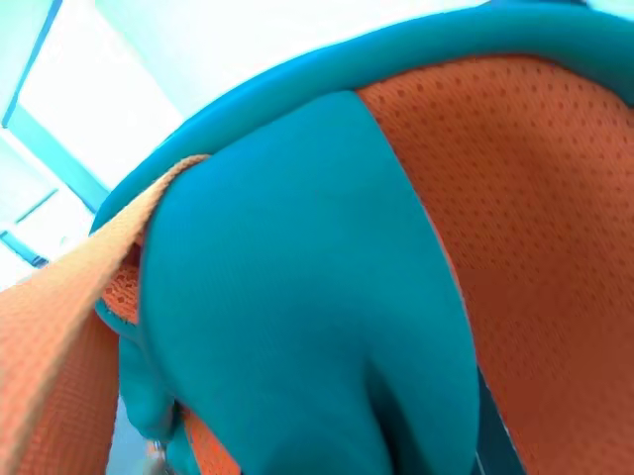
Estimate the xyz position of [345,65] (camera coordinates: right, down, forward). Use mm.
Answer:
(6, -29, 65)

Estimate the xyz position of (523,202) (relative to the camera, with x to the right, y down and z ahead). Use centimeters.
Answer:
(4.4, -0.7, 8.1)

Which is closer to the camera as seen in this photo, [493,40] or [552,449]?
[493,40]

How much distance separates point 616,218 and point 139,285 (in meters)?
0.09

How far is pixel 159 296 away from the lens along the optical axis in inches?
2.50

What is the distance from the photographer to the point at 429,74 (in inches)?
2.59

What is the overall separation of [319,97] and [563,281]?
64 millimetres

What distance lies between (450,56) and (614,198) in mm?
40

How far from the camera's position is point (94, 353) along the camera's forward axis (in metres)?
0.07

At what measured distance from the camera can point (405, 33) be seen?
64mm

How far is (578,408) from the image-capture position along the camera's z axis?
0.303 feet

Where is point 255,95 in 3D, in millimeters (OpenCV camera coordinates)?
(-10, -25, 69)

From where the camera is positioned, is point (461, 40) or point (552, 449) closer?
point (461, 40)

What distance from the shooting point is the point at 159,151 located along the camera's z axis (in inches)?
3.06

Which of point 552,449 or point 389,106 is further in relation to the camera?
point 552,449

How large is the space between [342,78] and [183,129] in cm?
3.4

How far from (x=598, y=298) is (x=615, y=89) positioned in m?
0.04

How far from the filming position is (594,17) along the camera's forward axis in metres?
0.06

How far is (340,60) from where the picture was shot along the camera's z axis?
0.07 meters

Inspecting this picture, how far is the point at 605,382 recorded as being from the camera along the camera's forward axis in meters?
0.09

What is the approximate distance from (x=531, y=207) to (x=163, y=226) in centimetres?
7.2
